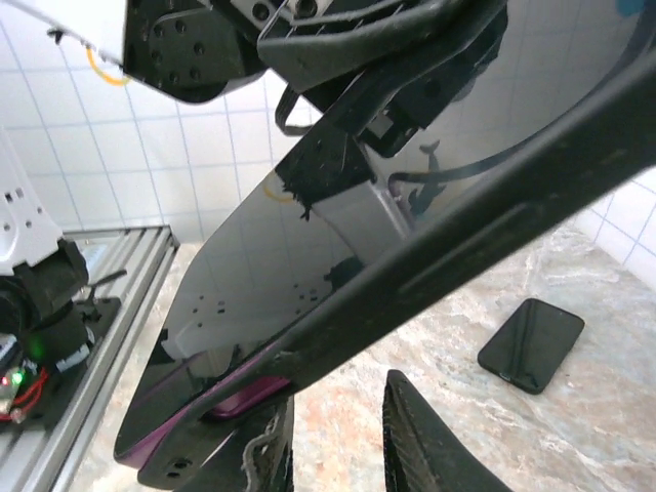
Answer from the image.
my fingertips and the black phone, less than 86 cm apart?
[1] Yes
[2] No
=> [1]
